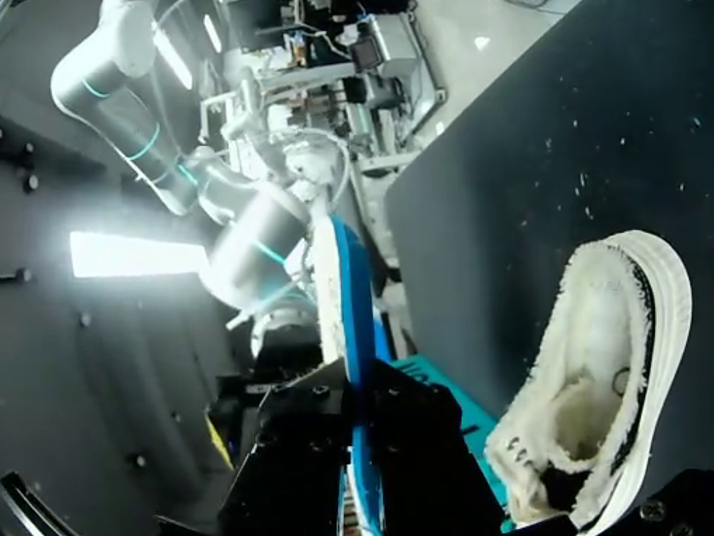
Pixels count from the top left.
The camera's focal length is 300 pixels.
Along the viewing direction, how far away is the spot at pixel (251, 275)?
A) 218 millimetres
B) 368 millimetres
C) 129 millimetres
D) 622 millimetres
B) 368 millimetres
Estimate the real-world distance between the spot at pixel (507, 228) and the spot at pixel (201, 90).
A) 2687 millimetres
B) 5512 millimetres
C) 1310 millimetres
B) 5512 millimetres
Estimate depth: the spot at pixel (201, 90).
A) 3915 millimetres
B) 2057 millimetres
A) 3915 millimetres
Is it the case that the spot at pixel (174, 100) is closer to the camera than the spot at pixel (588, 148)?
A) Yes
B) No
B) No
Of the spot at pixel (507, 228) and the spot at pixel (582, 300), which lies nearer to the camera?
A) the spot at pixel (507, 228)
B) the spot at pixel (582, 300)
B) the spot at pixel (582, 300)
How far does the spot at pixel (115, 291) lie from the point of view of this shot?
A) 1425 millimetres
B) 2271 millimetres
B) 2271 millimetres
